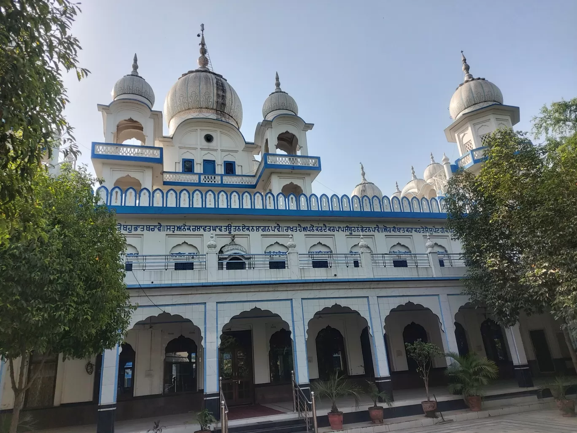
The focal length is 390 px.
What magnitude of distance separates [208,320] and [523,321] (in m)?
13.7

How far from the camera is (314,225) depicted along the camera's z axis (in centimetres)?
1506

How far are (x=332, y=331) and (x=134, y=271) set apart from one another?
7623 millimetres

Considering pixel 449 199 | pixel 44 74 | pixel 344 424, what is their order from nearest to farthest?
pixel 44 74
pixel 344 424
pixel 449 199

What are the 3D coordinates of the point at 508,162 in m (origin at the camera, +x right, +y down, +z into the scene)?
(6.25, -1.54, 11.04)

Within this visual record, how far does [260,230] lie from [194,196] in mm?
2671

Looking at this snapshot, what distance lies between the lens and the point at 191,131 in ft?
71.5

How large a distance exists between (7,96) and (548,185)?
428 inches

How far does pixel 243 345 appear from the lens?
44.4ft

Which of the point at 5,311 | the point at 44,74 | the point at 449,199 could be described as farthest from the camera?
the point at 449,199

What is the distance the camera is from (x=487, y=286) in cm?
1136

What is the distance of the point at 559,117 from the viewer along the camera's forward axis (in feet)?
52.9

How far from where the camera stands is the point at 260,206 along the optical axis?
14.6m

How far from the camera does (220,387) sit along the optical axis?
31.9ft

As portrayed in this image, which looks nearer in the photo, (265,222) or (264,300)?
(264,300)

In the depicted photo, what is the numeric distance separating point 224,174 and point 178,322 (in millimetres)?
9190

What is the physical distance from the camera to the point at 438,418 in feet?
33.8

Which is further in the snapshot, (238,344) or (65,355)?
(238,344)

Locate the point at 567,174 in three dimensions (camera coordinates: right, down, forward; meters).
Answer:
(7.02, -1.07, 9.81)

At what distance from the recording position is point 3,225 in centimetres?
387

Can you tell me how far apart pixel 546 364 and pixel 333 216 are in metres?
10.7

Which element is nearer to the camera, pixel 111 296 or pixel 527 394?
pixel 111 296

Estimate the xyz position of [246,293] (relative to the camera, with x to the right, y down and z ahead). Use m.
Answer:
(-1.18, 2.13, 10.86)
